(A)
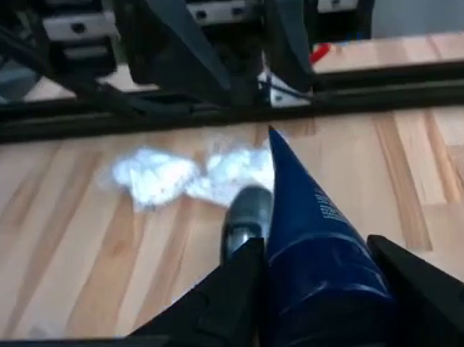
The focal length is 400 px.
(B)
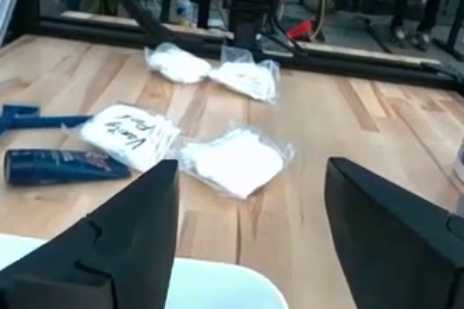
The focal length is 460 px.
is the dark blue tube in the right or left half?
left
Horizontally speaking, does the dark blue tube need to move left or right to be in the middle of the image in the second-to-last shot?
left
